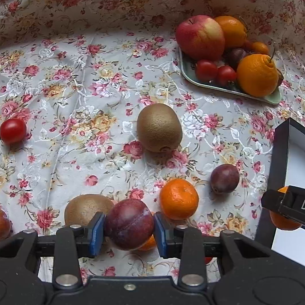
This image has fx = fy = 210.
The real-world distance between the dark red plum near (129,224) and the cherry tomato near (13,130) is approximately 190 mm.
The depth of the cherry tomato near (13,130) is 228 mm.
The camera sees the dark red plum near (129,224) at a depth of 129 mm.
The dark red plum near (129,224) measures 32 mm across.
